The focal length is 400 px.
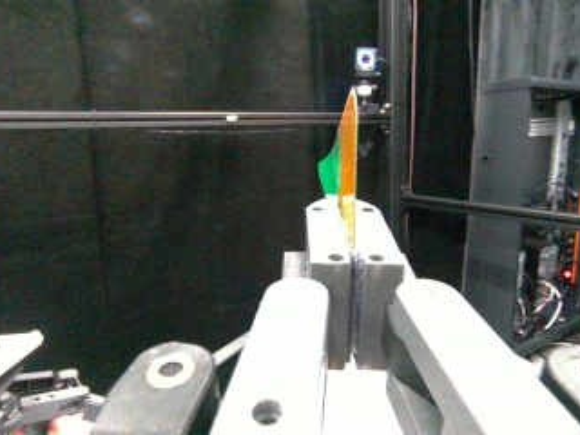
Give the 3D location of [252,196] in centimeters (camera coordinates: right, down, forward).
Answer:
(-11.6, -6.6, 126.6)

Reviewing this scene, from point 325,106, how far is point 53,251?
91.1cm

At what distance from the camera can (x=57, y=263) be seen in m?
1.025

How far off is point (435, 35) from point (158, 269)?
120.7cm

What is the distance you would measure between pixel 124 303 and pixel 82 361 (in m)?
0.184

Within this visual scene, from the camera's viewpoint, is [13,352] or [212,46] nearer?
[13,352]

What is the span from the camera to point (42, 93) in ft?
3.051

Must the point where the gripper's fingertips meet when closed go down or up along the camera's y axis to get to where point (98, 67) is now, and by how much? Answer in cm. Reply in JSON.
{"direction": "up", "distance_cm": 37.3}

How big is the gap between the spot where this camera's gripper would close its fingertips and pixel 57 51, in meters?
1.062

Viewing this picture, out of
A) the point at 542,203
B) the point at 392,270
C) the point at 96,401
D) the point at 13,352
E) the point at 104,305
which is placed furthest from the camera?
the point at 542,203

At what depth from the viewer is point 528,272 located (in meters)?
1.743

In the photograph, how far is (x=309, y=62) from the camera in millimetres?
1271

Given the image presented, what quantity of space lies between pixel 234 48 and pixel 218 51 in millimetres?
52

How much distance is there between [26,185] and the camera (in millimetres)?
959

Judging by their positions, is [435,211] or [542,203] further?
[542,203]

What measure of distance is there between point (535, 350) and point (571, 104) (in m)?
1.122

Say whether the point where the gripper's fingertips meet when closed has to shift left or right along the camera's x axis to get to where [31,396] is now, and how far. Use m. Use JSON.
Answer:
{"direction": "left", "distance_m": 0.220}

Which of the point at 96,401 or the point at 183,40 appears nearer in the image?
the point at 96,401

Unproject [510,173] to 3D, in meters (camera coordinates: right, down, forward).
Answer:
(0.814, -0.164, 1.417)

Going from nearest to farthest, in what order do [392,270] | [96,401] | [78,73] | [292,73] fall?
[392,270]
[96,401]
[78,73]
[292,73]

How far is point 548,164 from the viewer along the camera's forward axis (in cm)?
178.2

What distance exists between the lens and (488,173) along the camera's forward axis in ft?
4.829

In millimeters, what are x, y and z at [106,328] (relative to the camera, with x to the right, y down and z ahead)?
(-508, 310, 1109)

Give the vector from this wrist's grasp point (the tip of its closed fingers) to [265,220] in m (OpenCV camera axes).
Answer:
(-0.092, 0.003, 1.194)

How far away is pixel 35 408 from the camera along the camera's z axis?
0.311 meters

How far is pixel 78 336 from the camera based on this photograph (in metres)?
1.078

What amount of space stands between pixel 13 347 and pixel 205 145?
3.037ft
